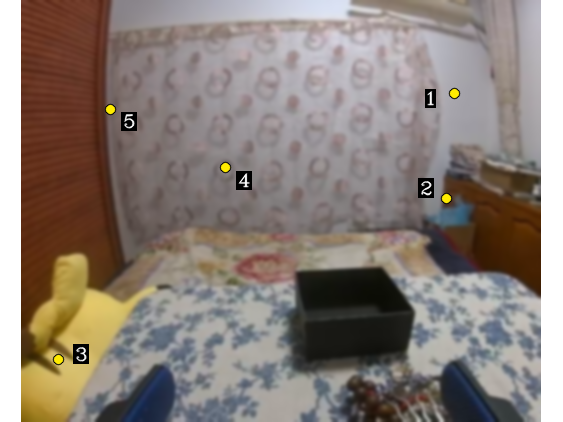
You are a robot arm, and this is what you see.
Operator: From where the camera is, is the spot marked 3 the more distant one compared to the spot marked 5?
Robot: no
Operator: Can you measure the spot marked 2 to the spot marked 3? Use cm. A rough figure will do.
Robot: approximately 248 cm
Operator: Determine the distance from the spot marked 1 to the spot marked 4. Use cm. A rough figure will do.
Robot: approximately 178 cm
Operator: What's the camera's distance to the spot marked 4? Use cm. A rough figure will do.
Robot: approximately 222 cm
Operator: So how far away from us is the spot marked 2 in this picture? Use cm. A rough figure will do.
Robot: approximately 227 cm
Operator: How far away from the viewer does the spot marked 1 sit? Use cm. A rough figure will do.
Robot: approximately 214 cm
